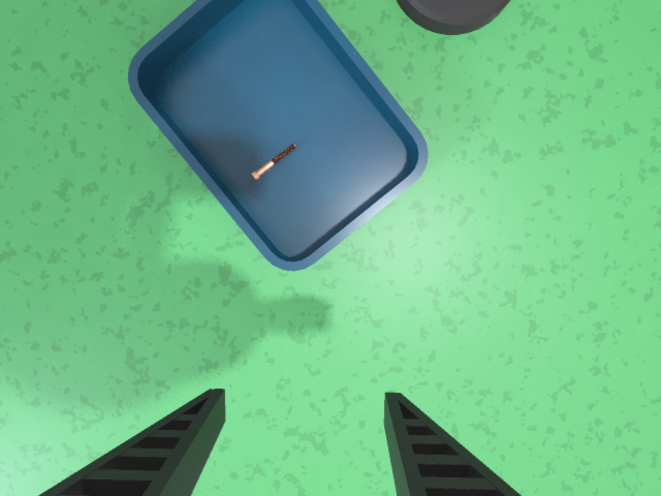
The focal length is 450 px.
Could you estimate how far the tray @ (270, 101) is from the camera, in cm? A rough figure will do.
about 32 cm
In this photo, does point (121, 134) lie less than 10 cm from the point the shot was taken from? Reply YES or NO.
NO
What's the straight distance from point (63, 160) over to the bolt @ (272, 163), in cm? A rough figure will do.
about 15 cm
Find the depth of point (136, 119). Measure in cm. A rough figure will do.
about 32 cm
How much distance separates the camera from the bolt @ (272, 163), in cm? A rough figure will do.
about 31 cm
i need the depth for point (31, 410)
Measure in cm. A rough figure will do.
about 34 cm
